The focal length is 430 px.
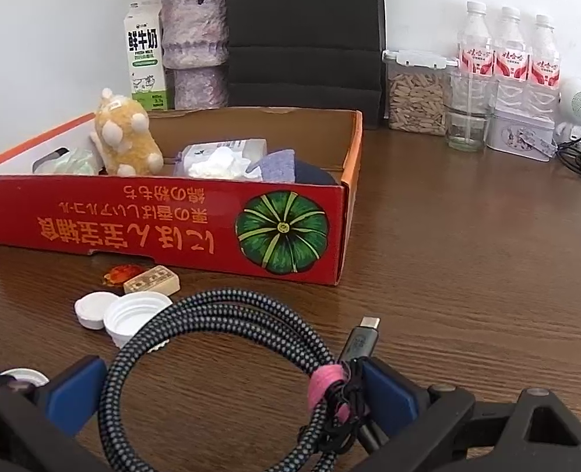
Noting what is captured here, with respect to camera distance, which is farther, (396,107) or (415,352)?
(396,107)

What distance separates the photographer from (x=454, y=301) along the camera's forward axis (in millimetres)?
275

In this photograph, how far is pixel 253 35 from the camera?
0.67m

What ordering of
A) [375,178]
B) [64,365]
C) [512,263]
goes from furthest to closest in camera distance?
1. [375,178]
2. [512,263]
3. [64,365]

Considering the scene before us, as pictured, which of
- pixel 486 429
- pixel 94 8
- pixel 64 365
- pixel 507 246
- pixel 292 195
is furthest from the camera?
pixel 94 8

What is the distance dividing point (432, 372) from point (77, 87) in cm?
103.8

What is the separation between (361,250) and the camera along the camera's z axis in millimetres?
333

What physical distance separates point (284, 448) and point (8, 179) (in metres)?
0.29

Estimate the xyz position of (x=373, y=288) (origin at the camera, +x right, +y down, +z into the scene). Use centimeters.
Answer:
(5.6, 3.5, 28.9)

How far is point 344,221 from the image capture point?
10.51 inches

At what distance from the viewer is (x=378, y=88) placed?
2.110 ft

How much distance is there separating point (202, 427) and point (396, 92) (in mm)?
595

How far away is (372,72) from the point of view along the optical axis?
2.076 ft

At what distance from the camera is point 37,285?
285mm

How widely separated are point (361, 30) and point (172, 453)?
62.3 cm

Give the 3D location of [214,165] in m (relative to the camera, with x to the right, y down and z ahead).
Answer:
(-0.069, -0.065, 0.394)

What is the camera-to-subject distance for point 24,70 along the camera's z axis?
958 mm

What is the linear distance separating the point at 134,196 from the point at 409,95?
504mm

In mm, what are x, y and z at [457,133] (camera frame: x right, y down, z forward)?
(247, -150, 591)

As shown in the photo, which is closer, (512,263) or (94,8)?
(512,263)

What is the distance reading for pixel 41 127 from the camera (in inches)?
40.51

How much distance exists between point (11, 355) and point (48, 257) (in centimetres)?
12.0
